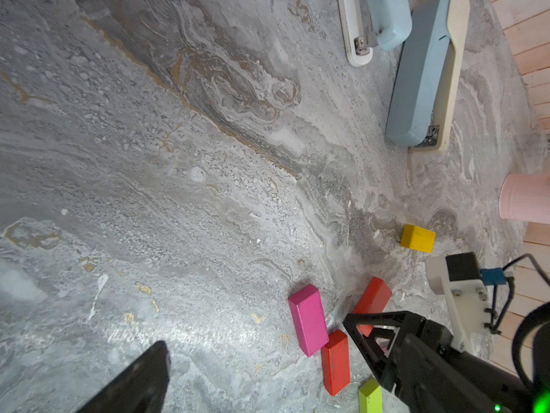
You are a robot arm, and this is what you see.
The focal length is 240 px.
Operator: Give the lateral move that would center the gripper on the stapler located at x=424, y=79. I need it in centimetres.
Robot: 13.9 centimetres to the right
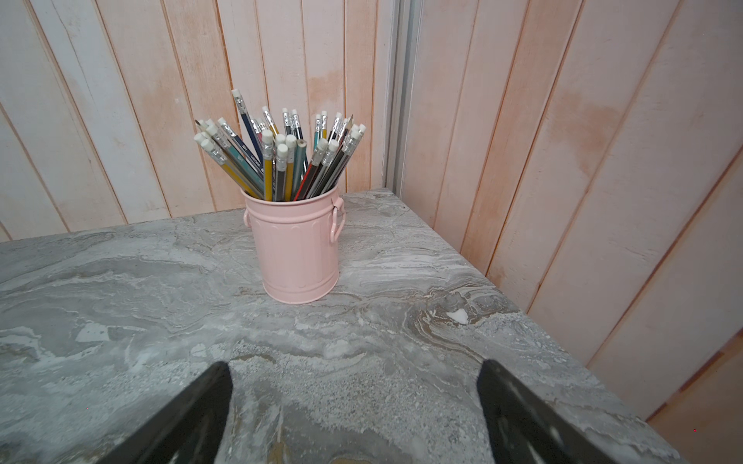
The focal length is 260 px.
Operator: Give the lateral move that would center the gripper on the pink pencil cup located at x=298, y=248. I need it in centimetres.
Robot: 5.7 centimetres to the left
